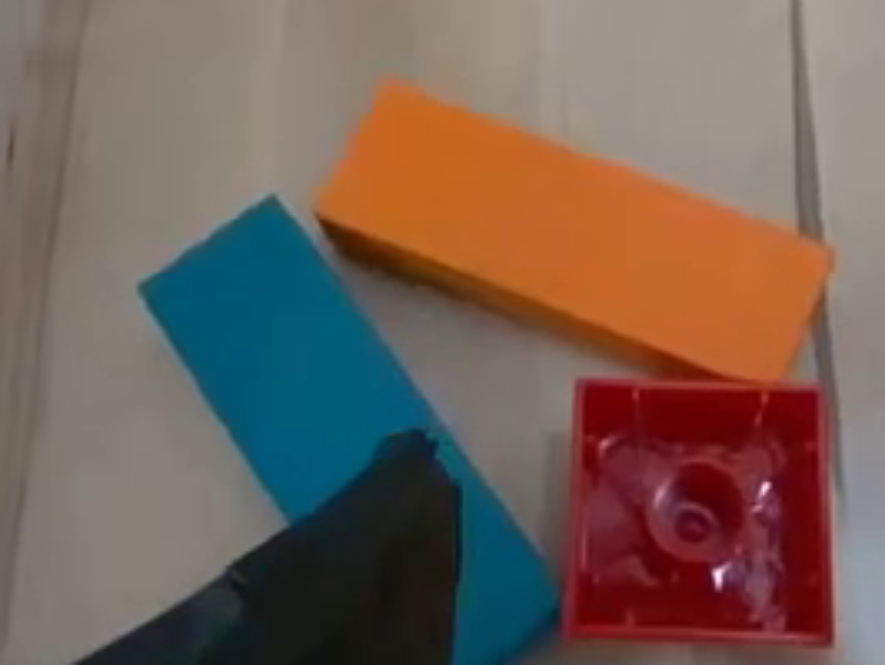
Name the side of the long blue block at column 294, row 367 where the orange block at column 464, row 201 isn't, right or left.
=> left
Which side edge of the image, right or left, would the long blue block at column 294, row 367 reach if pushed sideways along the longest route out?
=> right
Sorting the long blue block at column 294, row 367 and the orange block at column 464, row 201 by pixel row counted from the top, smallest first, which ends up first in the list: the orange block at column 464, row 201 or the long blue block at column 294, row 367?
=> the orange block
